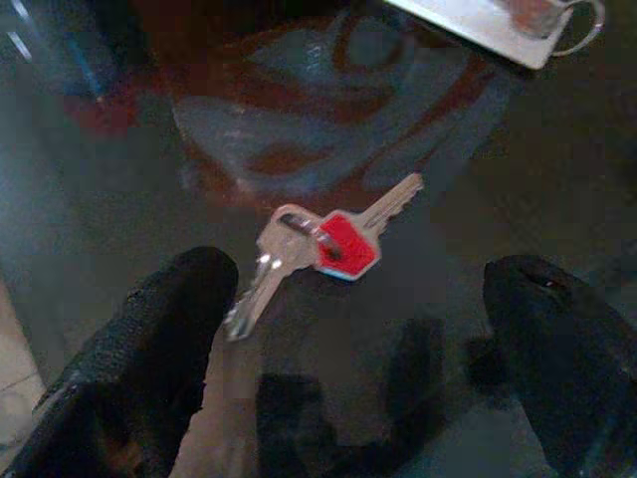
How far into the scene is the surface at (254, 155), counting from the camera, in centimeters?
approx. 16.3 centimeters
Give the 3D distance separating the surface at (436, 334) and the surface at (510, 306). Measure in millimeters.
approx. 49 millimeters
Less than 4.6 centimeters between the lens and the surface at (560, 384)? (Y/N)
N
